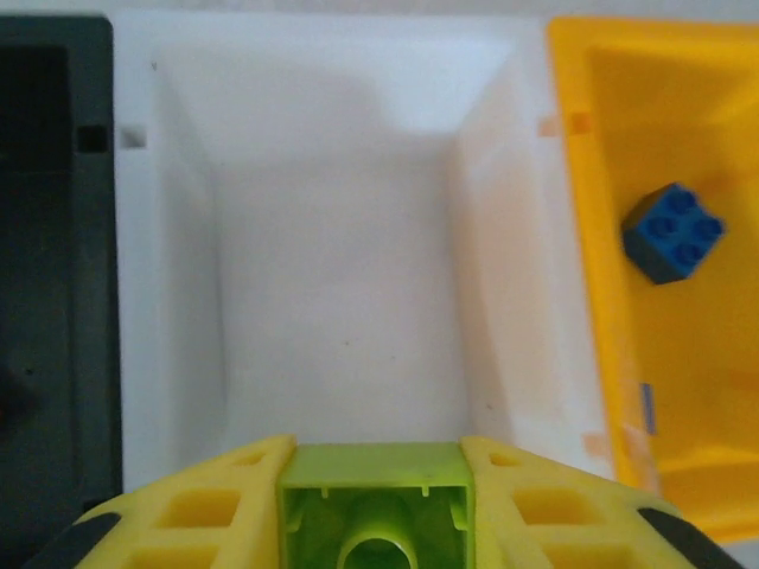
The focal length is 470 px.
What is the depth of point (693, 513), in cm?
15.9
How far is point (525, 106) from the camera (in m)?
0.13
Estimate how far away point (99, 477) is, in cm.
10.4
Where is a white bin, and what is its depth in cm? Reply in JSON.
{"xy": [301, 154], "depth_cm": 19.1}
